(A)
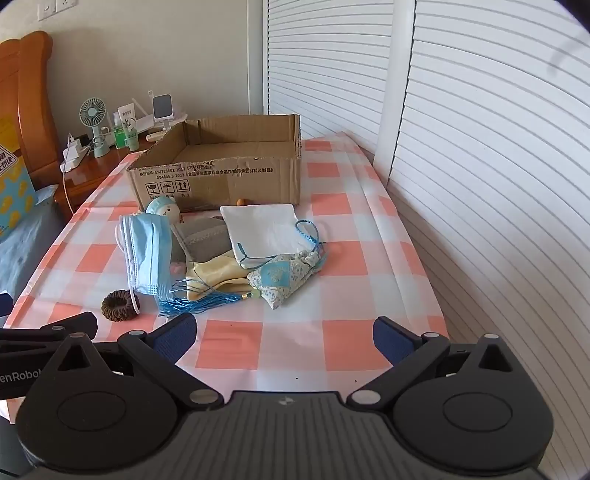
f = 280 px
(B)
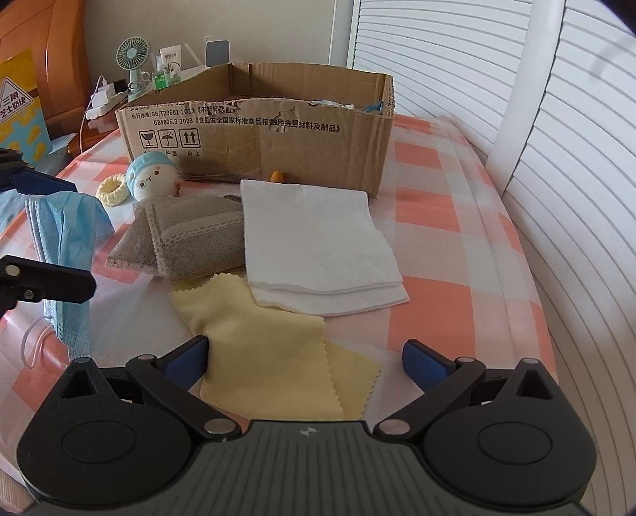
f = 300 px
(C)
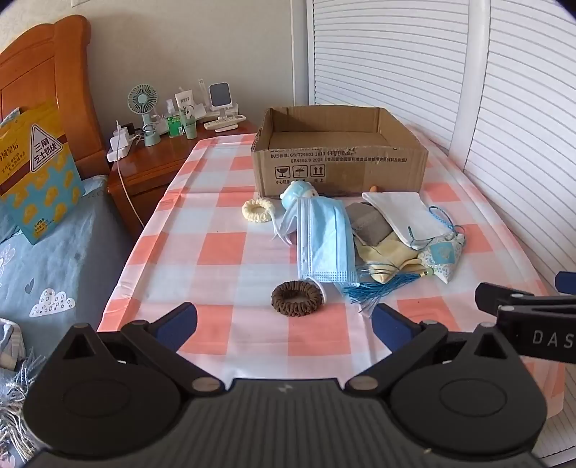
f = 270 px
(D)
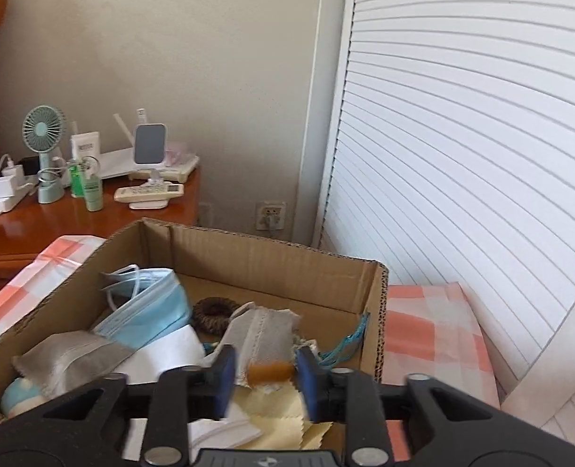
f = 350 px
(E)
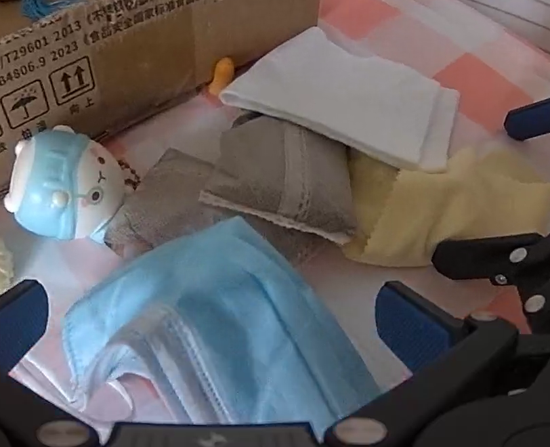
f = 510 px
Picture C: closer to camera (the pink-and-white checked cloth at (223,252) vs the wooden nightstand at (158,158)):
the pink-and-white checked cloth
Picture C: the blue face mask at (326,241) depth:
26.4 cm
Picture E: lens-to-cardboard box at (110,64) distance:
21.2 cm
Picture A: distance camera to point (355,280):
29.0 cm
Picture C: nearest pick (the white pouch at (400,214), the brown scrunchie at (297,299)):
the brown scrunchie
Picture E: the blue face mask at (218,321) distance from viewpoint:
12.5 cm
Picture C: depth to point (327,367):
20.7 cm
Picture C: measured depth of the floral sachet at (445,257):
26.1 cm
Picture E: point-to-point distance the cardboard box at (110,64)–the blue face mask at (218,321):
14.3 cm
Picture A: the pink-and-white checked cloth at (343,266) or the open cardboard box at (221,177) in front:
the pink-and-white checked cloth
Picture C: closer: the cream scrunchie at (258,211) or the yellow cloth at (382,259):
the yellow cloth
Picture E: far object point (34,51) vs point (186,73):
point (186,73)
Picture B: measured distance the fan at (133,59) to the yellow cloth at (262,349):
86.9 cm
